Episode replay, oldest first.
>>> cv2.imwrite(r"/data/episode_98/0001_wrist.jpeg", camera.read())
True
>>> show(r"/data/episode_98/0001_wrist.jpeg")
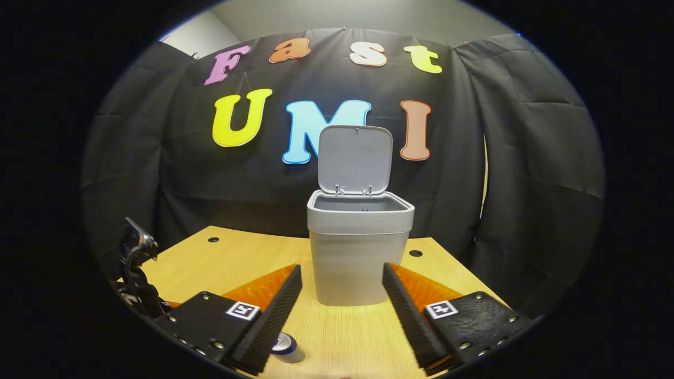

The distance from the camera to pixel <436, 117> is 63 centimeters.
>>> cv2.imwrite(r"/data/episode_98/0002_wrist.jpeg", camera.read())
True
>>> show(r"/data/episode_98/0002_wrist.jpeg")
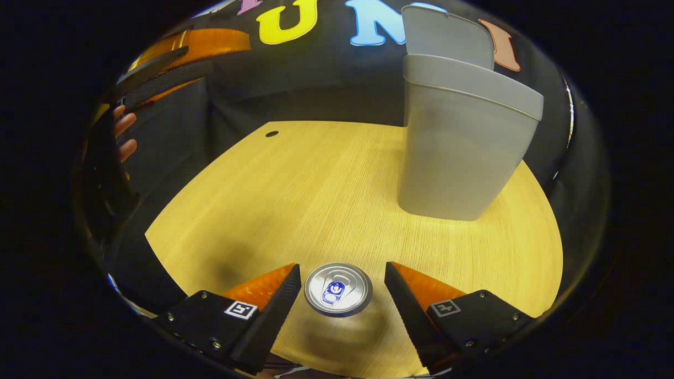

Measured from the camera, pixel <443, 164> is 20 centimeters away.
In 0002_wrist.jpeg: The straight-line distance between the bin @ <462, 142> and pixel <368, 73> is 46 centimeters.
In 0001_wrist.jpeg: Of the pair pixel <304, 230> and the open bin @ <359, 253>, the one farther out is pixel <304, 230>.
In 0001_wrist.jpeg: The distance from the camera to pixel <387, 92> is 61 centimeters.
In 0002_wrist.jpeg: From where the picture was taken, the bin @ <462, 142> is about 17 centimeters away.
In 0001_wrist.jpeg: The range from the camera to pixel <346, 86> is 61 centimeters.
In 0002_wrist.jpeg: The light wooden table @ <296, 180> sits 39 centimeters from the camera.
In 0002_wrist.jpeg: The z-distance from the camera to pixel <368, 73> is 44 centimeters.
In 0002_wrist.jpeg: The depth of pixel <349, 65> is 44 centimeters.
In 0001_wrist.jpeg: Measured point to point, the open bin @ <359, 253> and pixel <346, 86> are 69 centimeters apart.
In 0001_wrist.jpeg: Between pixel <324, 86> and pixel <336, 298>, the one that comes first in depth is pixel <336, 298>.
